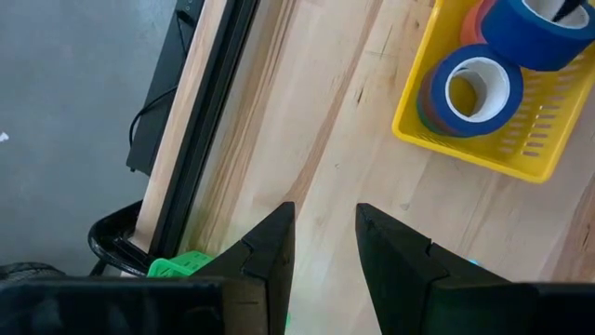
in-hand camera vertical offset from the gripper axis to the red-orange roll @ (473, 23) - up 8.2 centimeters
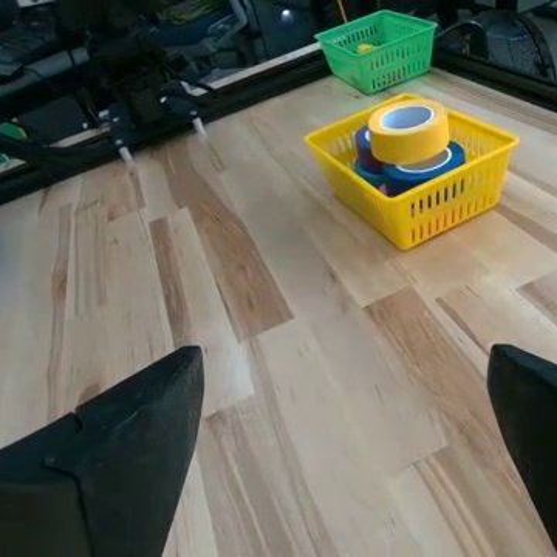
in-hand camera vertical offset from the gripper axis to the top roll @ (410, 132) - up 2.8 centimeters
